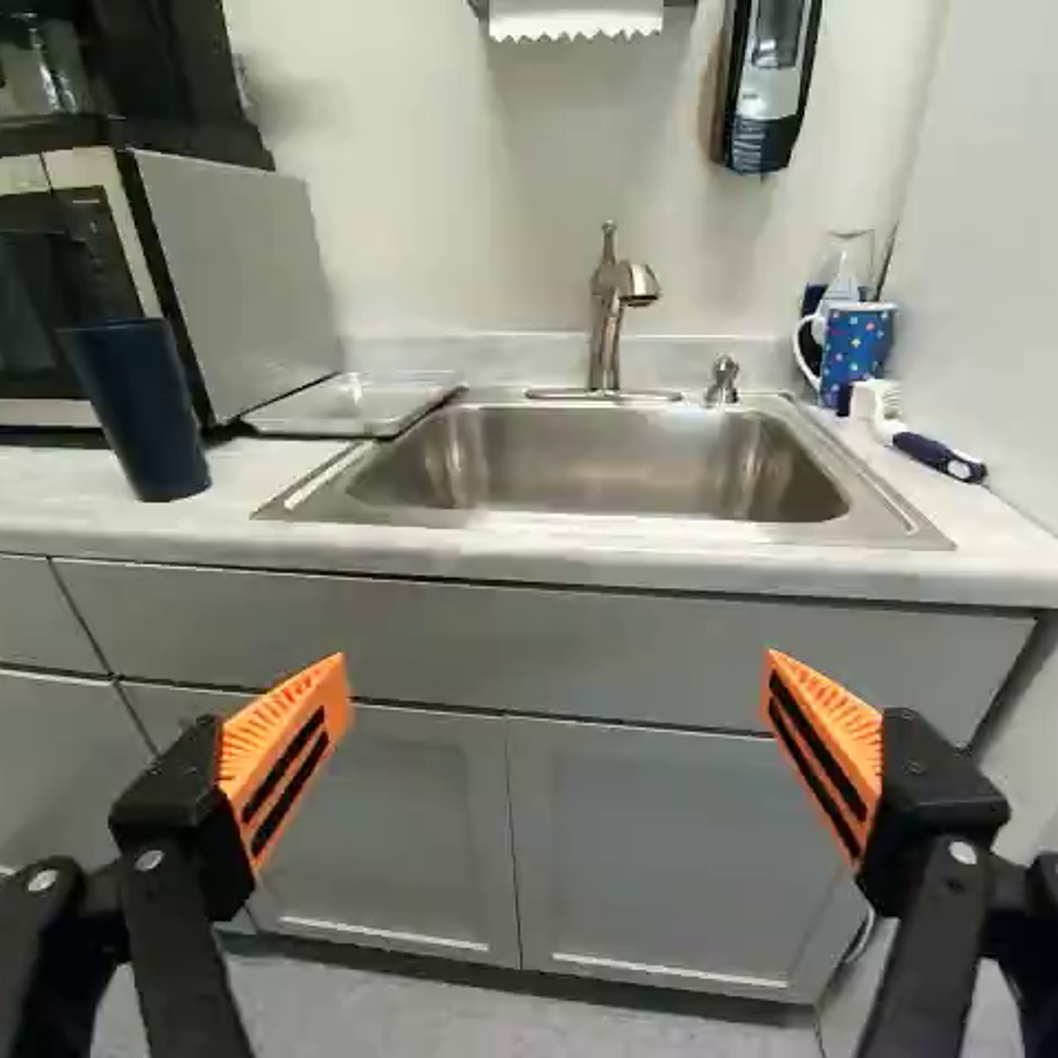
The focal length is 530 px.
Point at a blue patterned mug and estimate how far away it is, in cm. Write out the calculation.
Location: (856, 329)
Edge pixels: (822, 310), (876, 375)
Size in pixels = √((876 - 822)² + (375 - 310)²) = 85 px
Physical size ≈ 11.5 cm
Distance = focal length · physical size / size in pixels = 530 · 11.5 / 85 = 71.7 cm
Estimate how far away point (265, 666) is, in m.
0.524
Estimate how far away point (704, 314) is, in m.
0.852
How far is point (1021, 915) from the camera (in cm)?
9.9
